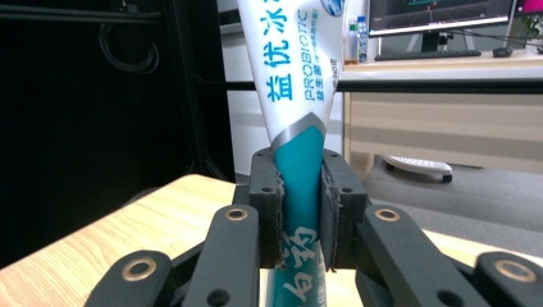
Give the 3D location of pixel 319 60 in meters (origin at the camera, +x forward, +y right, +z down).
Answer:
(0.089, 0.015, -0.030)

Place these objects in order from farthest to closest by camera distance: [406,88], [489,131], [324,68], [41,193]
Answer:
[489,131]
[41,193]
[406,88]
[324,68]

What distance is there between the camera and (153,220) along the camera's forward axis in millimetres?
449

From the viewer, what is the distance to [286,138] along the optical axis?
9.0cm

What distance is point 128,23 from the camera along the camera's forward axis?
3.840 ft

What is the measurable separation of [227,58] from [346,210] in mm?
1578

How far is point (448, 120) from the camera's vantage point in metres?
1.168

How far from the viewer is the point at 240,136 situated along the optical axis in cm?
174.0

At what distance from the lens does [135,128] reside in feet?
4.306

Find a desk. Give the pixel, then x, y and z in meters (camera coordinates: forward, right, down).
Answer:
(450,68), at (1.004, 0.650, -0.308)

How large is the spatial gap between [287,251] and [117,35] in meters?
1.386

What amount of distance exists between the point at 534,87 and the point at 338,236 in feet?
3.220

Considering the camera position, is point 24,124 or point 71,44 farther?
point 71,44

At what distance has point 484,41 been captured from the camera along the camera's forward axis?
1.603 metres

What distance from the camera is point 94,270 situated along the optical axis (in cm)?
35.0

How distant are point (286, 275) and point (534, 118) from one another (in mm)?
1345

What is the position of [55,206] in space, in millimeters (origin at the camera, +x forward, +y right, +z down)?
(1076, -839, 208)

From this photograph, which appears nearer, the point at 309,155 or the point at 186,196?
the point at 309,155
